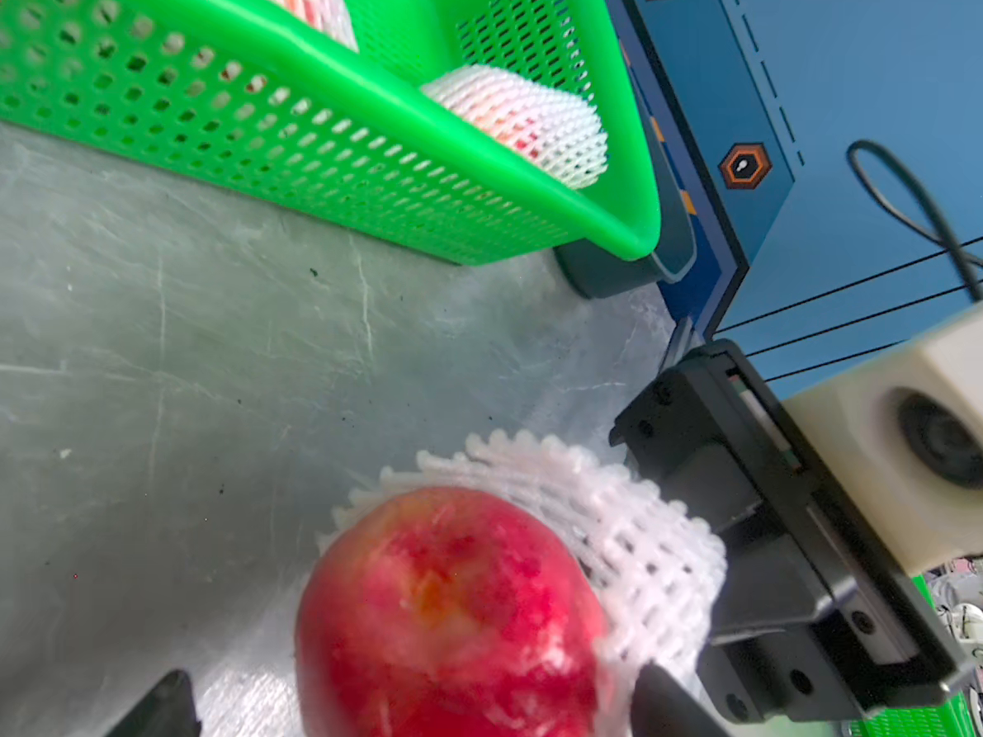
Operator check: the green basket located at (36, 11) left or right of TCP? left
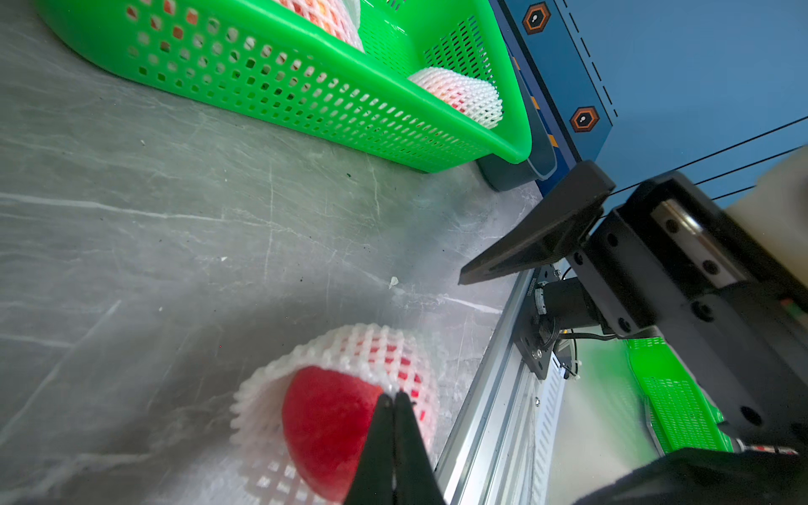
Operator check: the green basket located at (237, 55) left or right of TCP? left
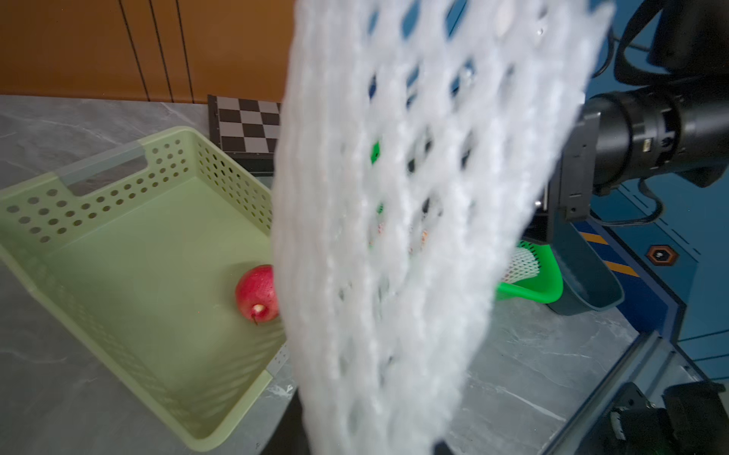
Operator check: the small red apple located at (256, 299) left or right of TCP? left
